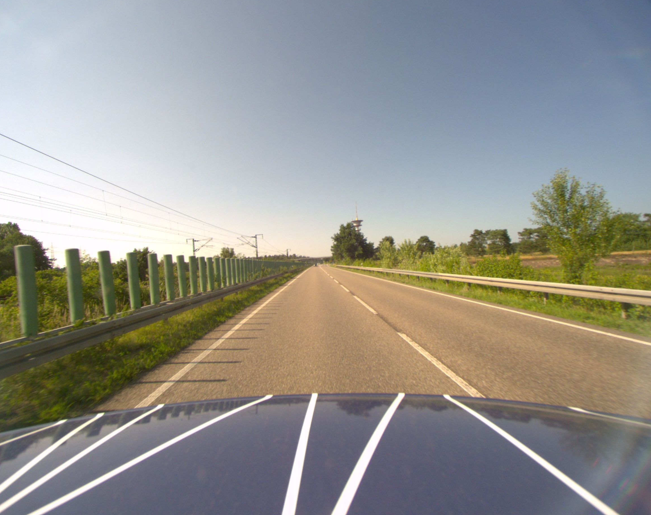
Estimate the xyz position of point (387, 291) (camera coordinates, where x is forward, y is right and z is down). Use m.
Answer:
(13.70, 3.21, 1.80)

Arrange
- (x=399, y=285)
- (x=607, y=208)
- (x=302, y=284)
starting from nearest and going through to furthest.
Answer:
(x=607, y=208) → (x=399, y=285) → (x=302, y=284)

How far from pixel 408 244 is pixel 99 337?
2547 centimetres

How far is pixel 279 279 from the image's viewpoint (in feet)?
80.7

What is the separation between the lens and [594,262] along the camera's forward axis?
29.3 ft

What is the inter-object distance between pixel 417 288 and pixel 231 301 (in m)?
10.2

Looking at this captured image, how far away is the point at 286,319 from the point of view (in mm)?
7686

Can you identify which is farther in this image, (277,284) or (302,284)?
(302,284)

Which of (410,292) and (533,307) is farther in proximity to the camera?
(410,292)

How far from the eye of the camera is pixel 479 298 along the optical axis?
10.1 metres

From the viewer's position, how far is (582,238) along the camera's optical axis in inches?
367

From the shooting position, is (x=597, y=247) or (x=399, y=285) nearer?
(x=597, y=247)

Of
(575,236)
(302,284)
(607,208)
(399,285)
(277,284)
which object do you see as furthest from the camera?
(302,284)

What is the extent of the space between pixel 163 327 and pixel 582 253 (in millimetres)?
13393

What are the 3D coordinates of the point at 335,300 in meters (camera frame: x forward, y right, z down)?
(10.78, 0.40, 1.83)

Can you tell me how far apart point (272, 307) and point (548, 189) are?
1147 cm

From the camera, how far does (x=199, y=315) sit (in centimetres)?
753

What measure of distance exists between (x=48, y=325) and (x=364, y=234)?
69665mm

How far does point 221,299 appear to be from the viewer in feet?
29.8

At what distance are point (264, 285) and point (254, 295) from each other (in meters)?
4.50

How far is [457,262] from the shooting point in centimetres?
1728

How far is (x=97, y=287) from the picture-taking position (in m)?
4.40

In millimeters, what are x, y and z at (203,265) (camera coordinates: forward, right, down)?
(8460, -4141, 261)
